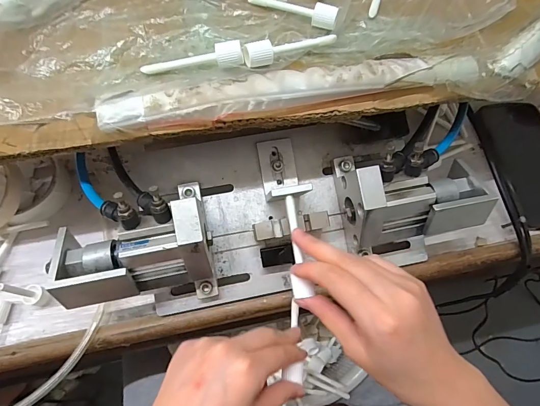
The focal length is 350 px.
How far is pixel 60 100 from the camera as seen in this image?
266 mm

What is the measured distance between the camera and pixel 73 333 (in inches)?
13.09

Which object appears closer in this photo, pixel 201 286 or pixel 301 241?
pixel 301 241

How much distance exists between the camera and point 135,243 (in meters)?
0.279

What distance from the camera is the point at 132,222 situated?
0.284 m

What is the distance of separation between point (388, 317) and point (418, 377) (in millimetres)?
45

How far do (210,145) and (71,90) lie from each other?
0.131m

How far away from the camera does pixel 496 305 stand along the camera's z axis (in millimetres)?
1087

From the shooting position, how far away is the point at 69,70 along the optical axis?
11.12 inches

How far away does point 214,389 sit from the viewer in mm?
216

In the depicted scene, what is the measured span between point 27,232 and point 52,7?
0.231 meters

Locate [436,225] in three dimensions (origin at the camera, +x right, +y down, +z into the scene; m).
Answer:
(0.151, 0.021, 0.314)

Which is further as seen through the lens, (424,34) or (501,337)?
(501,337)

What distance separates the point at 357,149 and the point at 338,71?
0.370 feet

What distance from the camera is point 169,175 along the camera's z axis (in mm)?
348

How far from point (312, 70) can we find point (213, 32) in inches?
3.77

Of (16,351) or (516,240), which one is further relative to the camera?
(516,240)

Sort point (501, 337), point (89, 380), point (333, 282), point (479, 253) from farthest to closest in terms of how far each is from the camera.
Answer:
1. point (501, 337)
2. point (89, 380)
3. point (479, 253)
4. point (333, 282)

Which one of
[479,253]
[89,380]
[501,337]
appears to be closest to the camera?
[479,253]

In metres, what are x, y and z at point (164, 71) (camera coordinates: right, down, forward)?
(-0.085, -0.106, 0.279)

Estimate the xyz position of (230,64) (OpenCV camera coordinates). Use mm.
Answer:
(-31, -109, 272)

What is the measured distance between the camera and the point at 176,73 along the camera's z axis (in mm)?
278

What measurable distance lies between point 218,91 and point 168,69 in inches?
2.07
